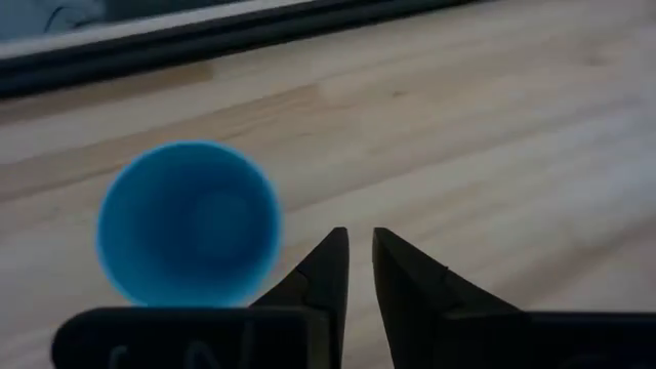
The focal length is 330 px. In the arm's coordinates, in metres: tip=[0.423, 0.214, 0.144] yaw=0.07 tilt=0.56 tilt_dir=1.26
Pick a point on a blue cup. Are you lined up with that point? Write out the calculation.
Blue cup: pixel (190, 222)
Spot straight below the gripper: (298, 244)
Offset right in the image: about -0.078 m
Offset up in the image: about 0.016 m
Image right, in the arm's axes = (cos(yaw), sin(yaw)) = (cos(0.07), sin(0.07)) = (0.998, 0.070)
Image up, in the arm's axes = (-sin(yaw), cos(yaw)) = (-0.070, 0.998)
Move = offset right * image right + offset up * image up = -0.078 * (0.998, 0.070) + 0.016 * (-0.070, 0.998) = (-0.079, 0.011) m
Target = tip + move = (0.423, 0.214) + (-0.079, 0.011) = (0.344, 0.225) m
Length of the move = sqrt((-0.079)^2 + 0.011^2) = 0.080 m
Lined up (within 0.02 m)? 0.080 >= 0.02, so no
